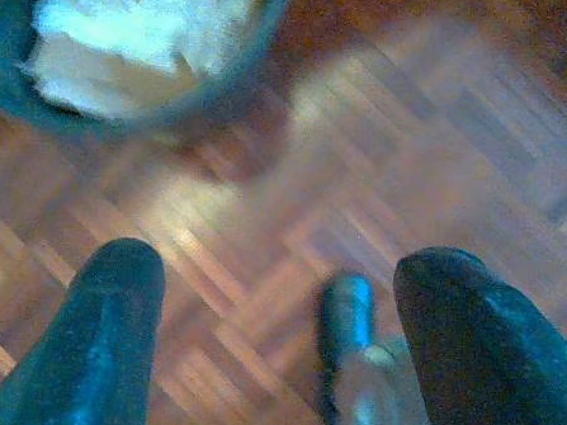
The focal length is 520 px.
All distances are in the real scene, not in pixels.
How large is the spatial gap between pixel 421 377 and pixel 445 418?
13mm

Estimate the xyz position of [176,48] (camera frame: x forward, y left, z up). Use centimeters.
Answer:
(50.7, 10.6, 16.1)

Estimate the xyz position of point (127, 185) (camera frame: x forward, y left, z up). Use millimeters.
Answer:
(641, 199, 33)

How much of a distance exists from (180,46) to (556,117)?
47.1 centimetres

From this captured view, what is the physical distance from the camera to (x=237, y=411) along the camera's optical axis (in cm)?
63.3

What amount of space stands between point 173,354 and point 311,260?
0.212 m

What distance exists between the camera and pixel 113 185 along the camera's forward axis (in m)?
0.640

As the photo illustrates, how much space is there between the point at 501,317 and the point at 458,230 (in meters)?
0.614

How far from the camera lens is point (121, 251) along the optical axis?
0.089m

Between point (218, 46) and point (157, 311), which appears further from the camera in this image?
point (218, 46)

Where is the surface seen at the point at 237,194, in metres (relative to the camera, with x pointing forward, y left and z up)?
(0.645, 0.059, 0.021)

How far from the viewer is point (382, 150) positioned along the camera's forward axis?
25.74 inches

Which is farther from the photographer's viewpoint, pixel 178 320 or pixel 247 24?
pixel 178 320

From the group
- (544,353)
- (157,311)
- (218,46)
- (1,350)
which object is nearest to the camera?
(544,353)

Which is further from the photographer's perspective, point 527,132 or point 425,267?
point 527,132

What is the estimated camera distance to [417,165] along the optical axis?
655mm

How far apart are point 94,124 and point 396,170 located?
1.304ft

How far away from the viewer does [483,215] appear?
657 mm

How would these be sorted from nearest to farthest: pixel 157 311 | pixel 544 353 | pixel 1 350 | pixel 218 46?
pixel 544 353 < pixel 157 311 < pixel 218 46 < pixel 1 350

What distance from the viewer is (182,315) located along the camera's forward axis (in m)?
0.638

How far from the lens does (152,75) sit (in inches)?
20.03

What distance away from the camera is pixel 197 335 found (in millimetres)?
637
